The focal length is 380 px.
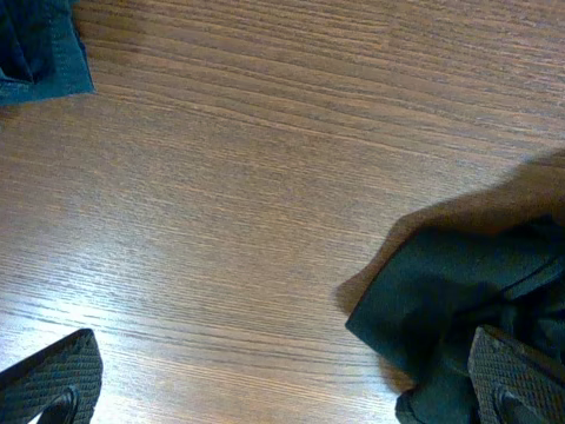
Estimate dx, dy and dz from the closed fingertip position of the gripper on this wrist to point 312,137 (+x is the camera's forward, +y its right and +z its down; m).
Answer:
(0.121, 0.017, -0.076)

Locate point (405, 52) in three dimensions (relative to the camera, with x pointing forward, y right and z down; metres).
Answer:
(0.198, 0.064, -0.083)

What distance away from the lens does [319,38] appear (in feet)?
0.65

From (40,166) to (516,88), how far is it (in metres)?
0.28

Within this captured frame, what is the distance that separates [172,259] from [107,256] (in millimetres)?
44

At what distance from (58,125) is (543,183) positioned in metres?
0.28

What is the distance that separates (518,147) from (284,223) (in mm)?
139

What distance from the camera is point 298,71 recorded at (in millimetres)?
205

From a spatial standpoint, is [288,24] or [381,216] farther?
[381,216]

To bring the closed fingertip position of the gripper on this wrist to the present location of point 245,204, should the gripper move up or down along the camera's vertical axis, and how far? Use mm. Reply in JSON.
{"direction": "up", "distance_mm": 39}

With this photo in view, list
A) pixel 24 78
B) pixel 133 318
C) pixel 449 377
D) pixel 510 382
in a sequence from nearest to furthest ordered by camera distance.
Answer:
pixel 510 382 → pixel 24 78 → pixel 449 377 → pixel 133 318

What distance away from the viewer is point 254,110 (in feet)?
0.70

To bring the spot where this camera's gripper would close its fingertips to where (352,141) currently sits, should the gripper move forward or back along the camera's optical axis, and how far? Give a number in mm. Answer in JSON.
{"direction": "forward", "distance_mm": 120}

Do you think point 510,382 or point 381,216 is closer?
point 510,382

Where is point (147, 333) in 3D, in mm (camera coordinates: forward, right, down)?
(271, -95, 86)

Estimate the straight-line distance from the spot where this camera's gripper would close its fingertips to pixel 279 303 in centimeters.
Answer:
16.1

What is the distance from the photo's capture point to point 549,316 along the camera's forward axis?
202 millimetres

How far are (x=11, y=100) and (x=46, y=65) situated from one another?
2.9 cm

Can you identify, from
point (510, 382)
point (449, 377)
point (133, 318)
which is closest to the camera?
point (510, 382)

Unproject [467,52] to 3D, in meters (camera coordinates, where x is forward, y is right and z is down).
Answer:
(0.195, 0.096, -0.082)

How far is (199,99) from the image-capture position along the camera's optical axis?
21.5 cm

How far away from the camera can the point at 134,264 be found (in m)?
0.25

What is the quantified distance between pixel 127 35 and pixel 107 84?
0.03m

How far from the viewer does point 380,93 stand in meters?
0.20

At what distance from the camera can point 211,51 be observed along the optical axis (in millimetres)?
206

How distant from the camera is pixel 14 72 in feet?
0.60
